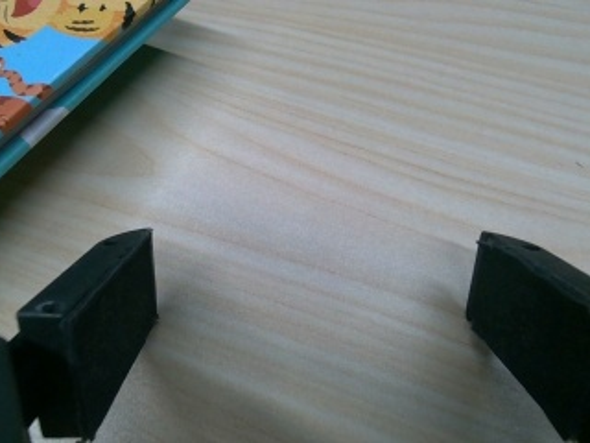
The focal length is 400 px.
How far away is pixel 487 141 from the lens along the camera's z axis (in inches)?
5.21

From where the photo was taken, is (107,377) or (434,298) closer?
(107,377)

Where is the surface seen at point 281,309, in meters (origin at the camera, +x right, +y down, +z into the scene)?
(-0.004, 0.022, 0.101)

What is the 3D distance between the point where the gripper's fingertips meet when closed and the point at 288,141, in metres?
0.036

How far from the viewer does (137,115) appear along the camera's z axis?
13.1cm

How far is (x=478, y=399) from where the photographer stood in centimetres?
9.3

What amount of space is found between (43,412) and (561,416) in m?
0.082

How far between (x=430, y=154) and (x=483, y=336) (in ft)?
0.191

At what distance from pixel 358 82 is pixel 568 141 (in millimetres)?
71

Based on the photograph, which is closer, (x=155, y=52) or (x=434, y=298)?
(x=434, y=298)

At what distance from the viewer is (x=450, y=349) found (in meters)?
0.099

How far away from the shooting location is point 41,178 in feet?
0.385

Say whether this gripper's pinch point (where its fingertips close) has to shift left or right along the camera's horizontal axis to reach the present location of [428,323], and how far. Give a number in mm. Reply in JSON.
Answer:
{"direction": "right", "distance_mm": 31}

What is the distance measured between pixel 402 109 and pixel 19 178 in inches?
4.91

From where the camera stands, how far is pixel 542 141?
13.3cm

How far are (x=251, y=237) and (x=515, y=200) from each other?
78 mm

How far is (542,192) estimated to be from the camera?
123mm

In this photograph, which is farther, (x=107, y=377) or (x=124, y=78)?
(x=124, y=78)

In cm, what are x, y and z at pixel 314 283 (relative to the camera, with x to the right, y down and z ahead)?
(0.5, 1.6, 10.5)

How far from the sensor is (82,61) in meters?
0.100

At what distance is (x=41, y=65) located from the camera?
0.097 m

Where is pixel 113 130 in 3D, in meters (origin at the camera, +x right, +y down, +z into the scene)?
(-0.060, -0.030, 0.128)

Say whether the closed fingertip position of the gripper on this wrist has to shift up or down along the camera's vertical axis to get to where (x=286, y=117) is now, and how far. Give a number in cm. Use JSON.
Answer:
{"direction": "up", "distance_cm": 4.1}

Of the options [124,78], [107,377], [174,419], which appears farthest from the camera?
[124,78]

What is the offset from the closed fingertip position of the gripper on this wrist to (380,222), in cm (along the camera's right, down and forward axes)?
(2.2, -0.6, 0.3)

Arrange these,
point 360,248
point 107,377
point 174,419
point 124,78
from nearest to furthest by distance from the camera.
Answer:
point 107,377, point 174,419, point 360,248, point 124,78

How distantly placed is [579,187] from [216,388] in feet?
0.391
